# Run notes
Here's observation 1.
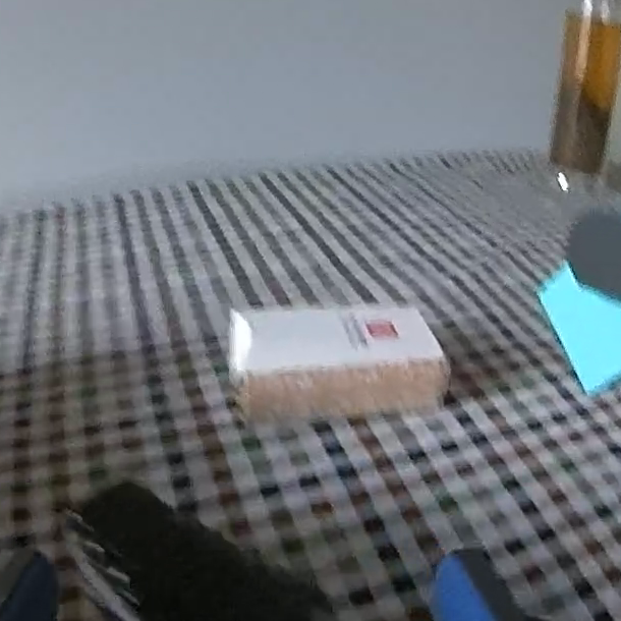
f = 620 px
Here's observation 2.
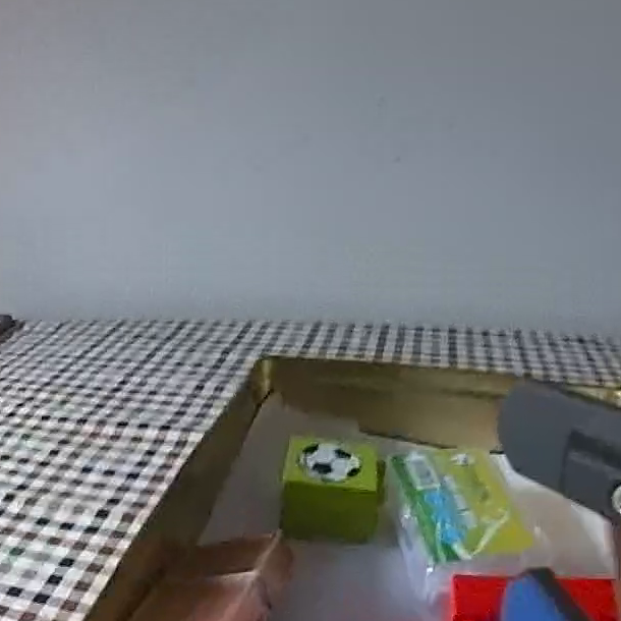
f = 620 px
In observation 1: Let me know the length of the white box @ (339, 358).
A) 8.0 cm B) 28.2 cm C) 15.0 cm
A
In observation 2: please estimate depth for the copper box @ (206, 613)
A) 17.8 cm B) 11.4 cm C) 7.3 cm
A
